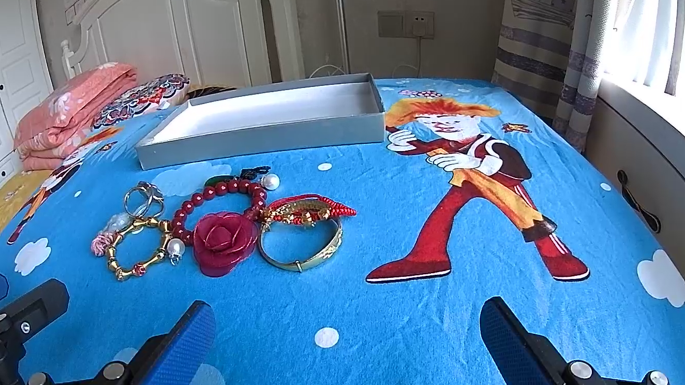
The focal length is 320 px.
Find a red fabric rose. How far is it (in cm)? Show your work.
Position in the image: (226, 235)
Endpoints: (225, 211), (225, 274)
Size in pixels = 274 - 211 = 63 px
True size: about 4.1 cm
Depth = focal length * true size / size in pixels = 320 * 4.1 / 63 = 20.8 cm
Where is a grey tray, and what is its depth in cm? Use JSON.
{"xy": [330, 98], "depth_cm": 43.0}
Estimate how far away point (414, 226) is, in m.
0.216
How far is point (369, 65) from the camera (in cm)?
95.0
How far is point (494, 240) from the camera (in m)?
0.198
